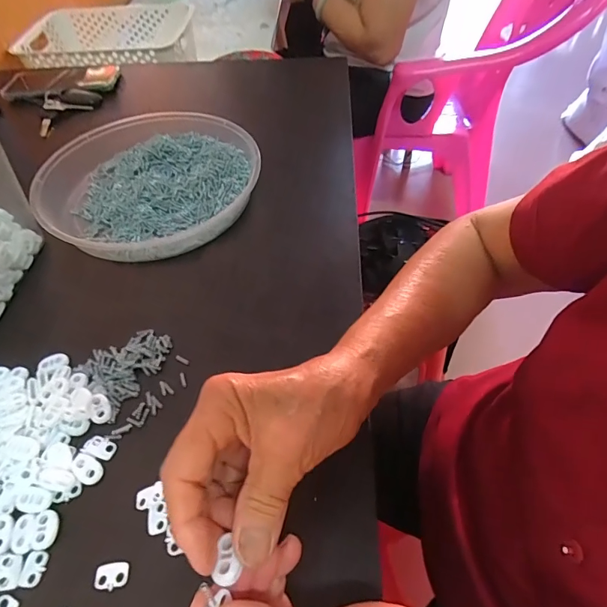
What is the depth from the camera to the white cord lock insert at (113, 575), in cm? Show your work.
Edge pixels: (94, 577), (128, 577)
Physical span across the line of sight ≈ 2.0 cm
Span in the image = 128 - 94 = 34 px
Focal length ≈ 420 px
Depth = focal length × physical span / span in the image = 420 × 2.0 / 34 = 24.7 cm
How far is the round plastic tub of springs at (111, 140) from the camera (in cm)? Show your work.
Edge pixels: (31, 209), (261, 163)
Physical span across the line of sight ≈ 26.0 cm
Span in the image = √((261 - 31)² + (209 - 163)²) = 235 px
Depth = focal length × physical span / span in the image = 420 × 26.0 / 235 = 46.5 cm
